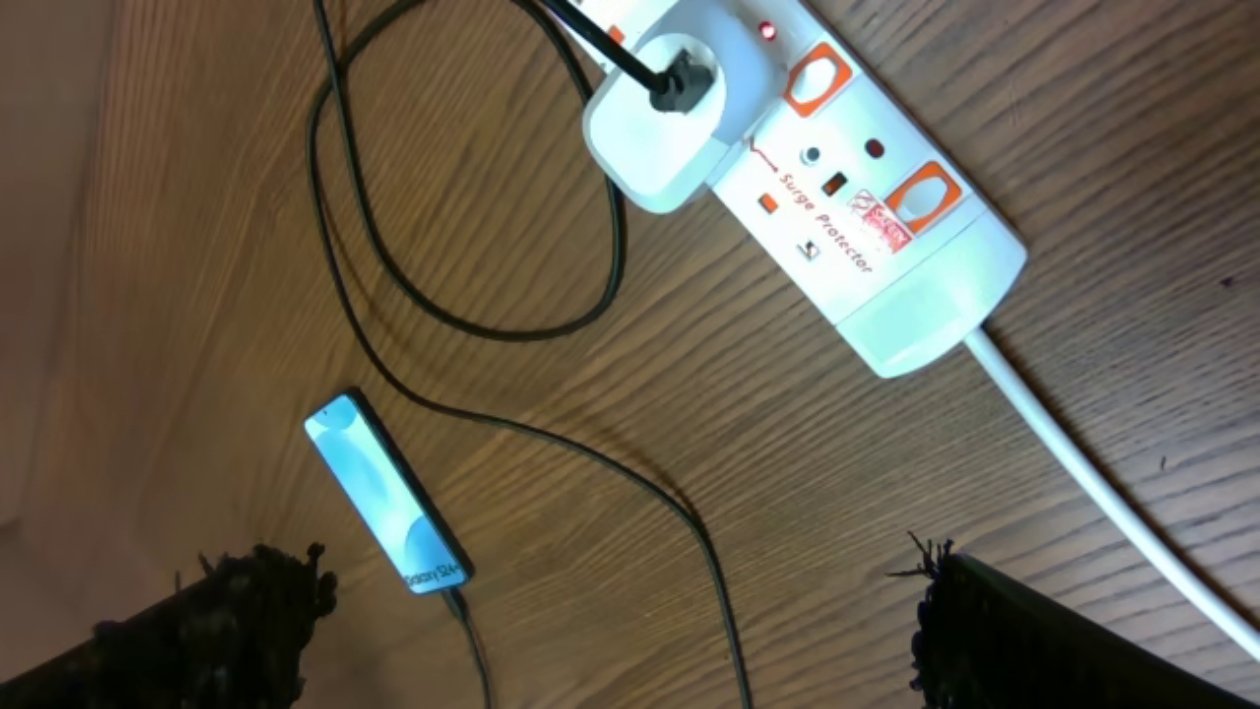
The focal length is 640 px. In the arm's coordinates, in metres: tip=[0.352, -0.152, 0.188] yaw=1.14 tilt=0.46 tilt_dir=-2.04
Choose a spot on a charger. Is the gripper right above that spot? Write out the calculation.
Charger: at (674, 81)
Going straight down, the gripper lands at: (832, 281)
Offset right in the image ≈ -0.051 m
Offset up in the image ≈ 0.068 m
Image right, in the arm's axes = (cos(yaw), sin(yaw)) = (cos(1.14), sin(1.14)) = (0.418, 0.909)
Image up, in the arm's axes = (-sin(yaw), cos(yaw)) = (-0.909, 0.418)
Move = offset right · image right + offset up · image up = -0.051 · (0.418, 0.909) + 0.068 · (-0.909, 0.418) = (-0.083, -0.018) m
Goal = tip + move = (0.352, -0.152) + (-0.083, -0.018) = (0.269, -0.170) m
Length of the move = √((-0.083)² + (-0.018)²) = 0.085 m
Lined up (within 0.02 m)? 0.085 ≥ 0.02, so no
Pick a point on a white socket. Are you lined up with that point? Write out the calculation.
White socket: at (877, 227)
Going straight down, the gripper lands at: (832, 281)
Offset right in the image ≈ 0.013 m
Offset up in the image ≈ 0.022 m
Image right, in the arm's axes = (cos(yaw), sin(yaw)) = (cos(1.14), sin(1.14)) = (0.418, 0.909)
Image up, in the arm's axes = (-sin(yaw), cos(yaw)) = (-0.909, 0.418)
Move = offset right · image right + offset up · image up = 0.013 · (0.418, 0.909) + 0.022 · (-0.909, 0.418) = (-0.015, 0.021) m
Goal = tip + move = (0.352, -0.152) + (-0.015, 0.021) = (0.337, -0.131) m
Length of the move = √((-0.015)² + 0.021²) = 0.026 m
Lined up (within 0.02 m)? 0.026 ≥ 0.02, so no
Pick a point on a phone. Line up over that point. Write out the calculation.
Phone: at (384, 495)
Going straight down, the gripper lands at: (832, 281)
Offset right in the image ≈ -0.285 m
Offset up in the image ≈ -0.204 m
Image right, in the arm's axes = (cos(yaw), sin(yaw)) = (cos(1.14), sin(1.14)) = (0.418, 0.909)
Image up, in the arm's axes = (-sin(yaw), cos(yaw)) = (-0.909, 0.418)
Move = offset right · image right + offset up · image up = -0.285 · (0.418, 0.909) + (-0.204) · (-0.909, 0.418) = (0.066, -0.344) m
Goal = tip + move = (0.352, -0.152) + (0.066, -0.344) = (0.418, -0.496) m
Length of the move = √(0.066² + (-0.344)²) = 0.350 m
Lined up to begin with (within 0.02 m)? 0.350 ≥ 0.02, so no
